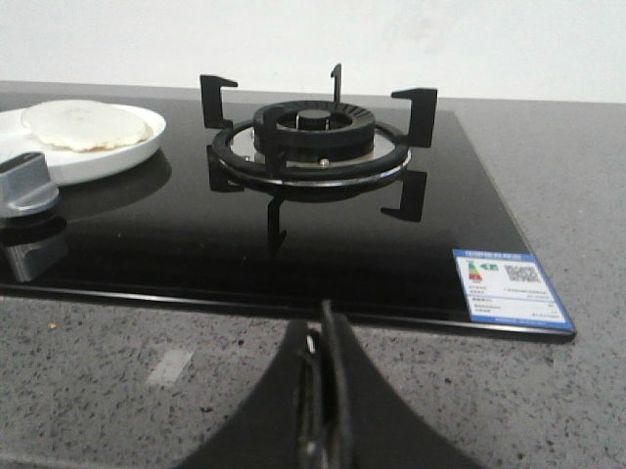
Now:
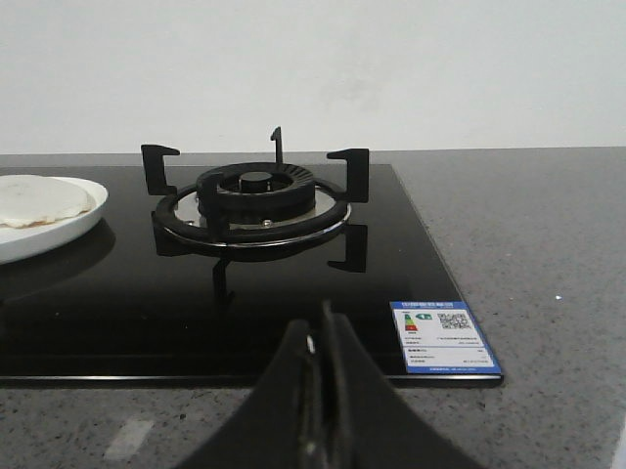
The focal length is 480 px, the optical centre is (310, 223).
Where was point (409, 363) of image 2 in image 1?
[473, 312]
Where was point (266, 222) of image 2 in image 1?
[323, 161]
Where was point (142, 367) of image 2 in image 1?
[201, 293]
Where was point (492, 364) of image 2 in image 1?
[563, 320]
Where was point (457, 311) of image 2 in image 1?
[525, 264]
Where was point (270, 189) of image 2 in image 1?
[328, 127]
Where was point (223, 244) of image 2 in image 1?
[279, 181]
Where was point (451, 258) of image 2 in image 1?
[518, 211]
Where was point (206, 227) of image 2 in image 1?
[263, 162]
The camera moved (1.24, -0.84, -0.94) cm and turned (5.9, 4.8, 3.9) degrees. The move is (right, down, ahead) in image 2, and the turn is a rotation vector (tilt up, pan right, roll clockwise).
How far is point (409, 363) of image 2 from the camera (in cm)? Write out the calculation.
Match in image 1: (473, 312)
Lens distortion: small
With the camera's turn undone = (473, 312) rotated by (-5.9, -4.8, -3.9) degrees = (440, 351)
Disparity in x = 440 - 409 = 31 px
Pixels from centre = 440 - 310 = 130 px
Depth = (focal length * move right - pixels from centre * move ahead) / disparity = (480 * 1.24 - 130 * (-0.94)) / 31 = (595.2 - (-122.2)) / 31 = 717.4 / 31 = 23.1 cm
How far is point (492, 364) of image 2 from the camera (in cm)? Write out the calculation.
Match in image 1: (563, 320)
Lens distortion: small
With the camera's turn undone = (563, 320) rotated by (-5.9, -4.8, -3.9) degrees = (526, 352)
Disparity in x = 526 - 492 = 34 px
Pixels from centre = 526 - 310 = 216 px
Depth = (focal length * move right - pixels from centre * move ahead) / disparity = (480 * 1.24 - 216 * (-0.94)) / 34 = (595.2 - (-203.04)) / 34 = 798.24 / 34 = 23.5 cm
